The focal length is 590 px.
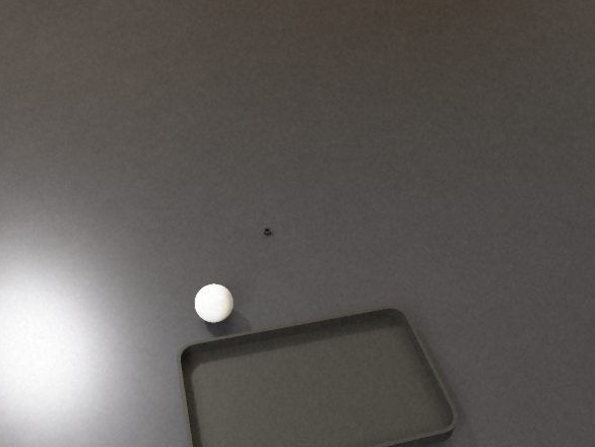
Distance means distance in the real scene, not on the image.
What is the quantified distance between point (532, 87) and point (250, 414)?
0.833 meters

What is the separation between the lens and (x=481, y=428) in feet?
1.903

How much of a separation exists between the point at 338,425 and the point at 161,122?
59.6 centimetres

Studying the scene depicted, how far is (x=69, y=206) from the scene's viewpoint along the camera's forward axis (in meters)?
0.807

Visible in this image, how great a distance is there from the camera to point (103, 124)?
959 millimetres

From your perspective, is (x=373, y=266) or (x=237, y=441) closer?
(x=237, y=441)

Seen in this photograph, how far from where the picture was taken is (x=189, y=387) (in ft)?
1.968

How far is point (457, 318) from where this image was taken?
0.684 meters

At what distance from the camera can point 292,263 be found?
2.432 ft

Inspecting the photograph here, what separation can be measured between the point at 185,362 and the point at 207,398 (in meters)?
0.052

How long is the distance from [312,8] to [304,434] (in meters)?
1.023

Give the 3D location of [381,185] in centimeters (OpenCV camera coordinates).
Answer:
(12.2, -5.5, 86.6)

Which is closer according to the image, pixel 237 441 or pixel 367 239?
pixel 237 441

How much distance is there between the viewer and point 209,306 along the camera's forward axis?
2.098 ft

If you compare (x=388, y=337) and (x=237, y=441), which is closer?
(x=237, y=441)

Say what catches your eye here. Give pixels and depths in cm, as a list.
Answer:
- tray (309,398): 59.5 cm
- ball (213,303): 64.0 cm

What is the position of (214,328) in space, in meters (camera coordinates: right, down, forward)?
(-0.093, 0.118, 0.661)

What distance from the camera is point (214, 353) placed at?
633 mm
